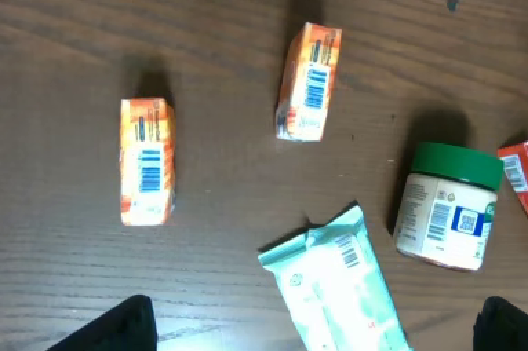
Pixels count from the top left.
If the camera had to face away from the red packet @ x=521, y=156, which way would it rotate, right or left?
left
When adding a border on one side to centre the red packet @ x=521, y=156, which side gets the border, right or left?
right
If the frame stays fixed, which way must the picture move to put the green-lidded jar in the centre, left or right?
left
